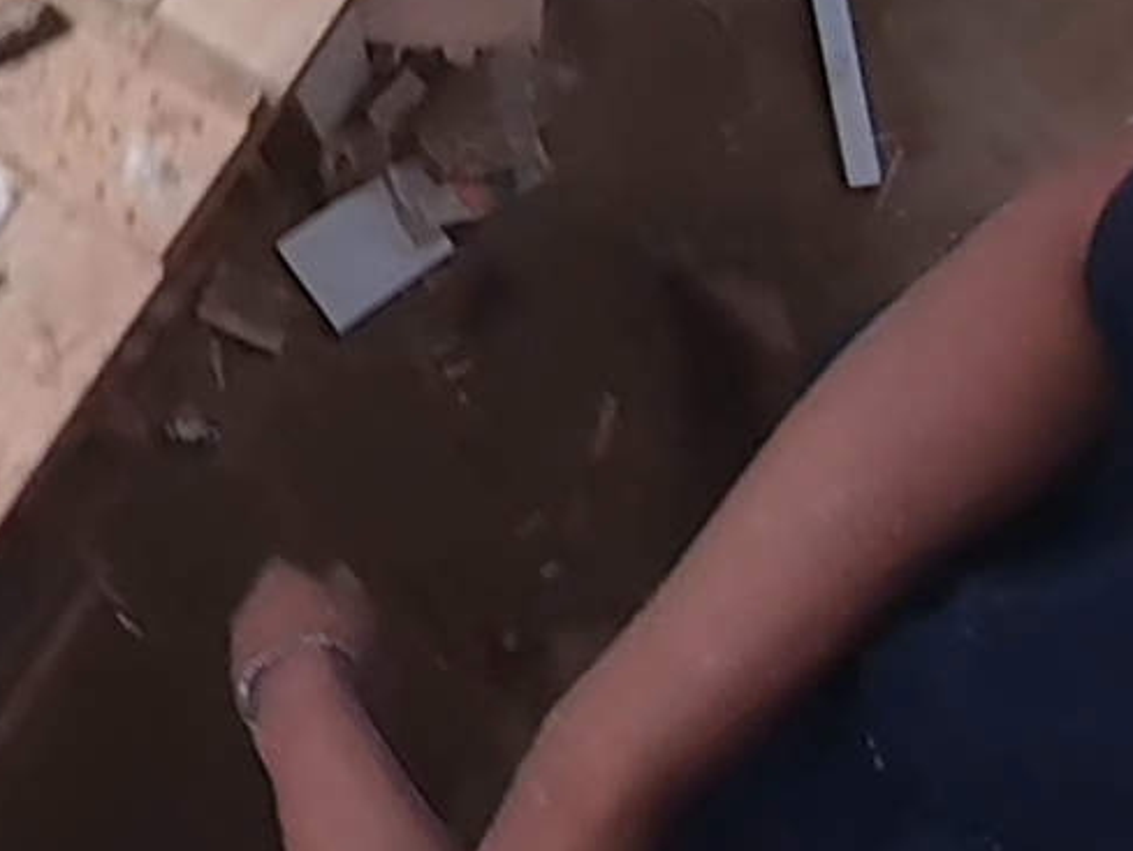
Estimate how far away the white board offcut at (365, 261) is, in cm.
149.5
